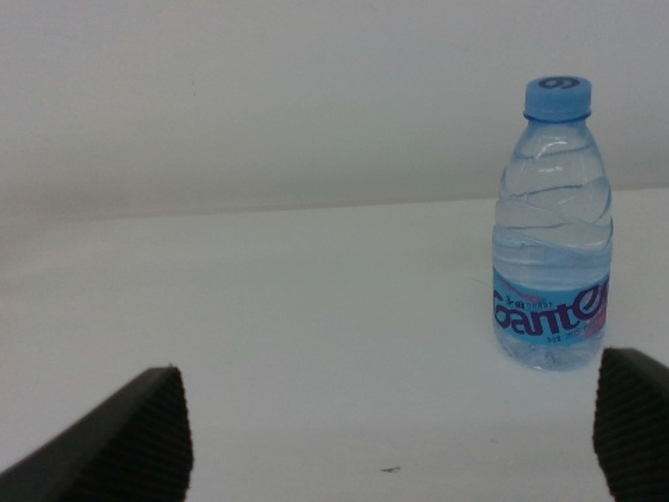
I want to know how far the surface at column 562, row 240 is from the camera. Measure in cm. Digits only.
32.2

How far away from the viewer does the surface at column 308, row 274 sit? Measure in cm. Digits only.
50.7

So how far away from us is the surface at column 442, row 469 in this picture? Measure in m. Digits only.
0.322

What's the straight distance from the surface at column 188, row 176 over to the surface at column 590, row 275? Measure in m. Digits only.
0.455

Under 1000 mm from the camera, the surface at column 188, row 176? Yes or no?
yes

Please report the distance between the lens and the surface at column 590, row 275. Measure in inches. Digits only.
12.8

